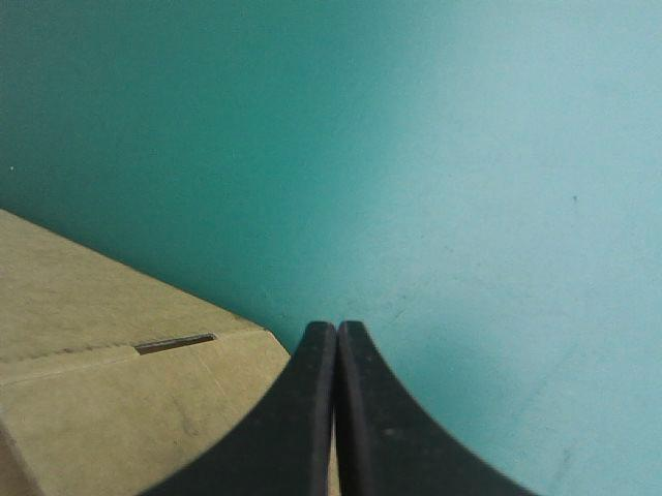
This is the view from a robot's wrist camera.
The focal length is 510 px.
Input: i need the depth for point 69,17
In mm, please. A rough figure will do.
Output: Depth: 406 millimetres.
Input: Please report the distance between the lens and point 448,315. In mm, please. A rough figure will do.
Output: The camera is 304 millimetres from point 448,315.
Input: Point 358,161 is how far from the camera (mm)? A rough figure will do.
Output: I'd estimate 338 millimetres.
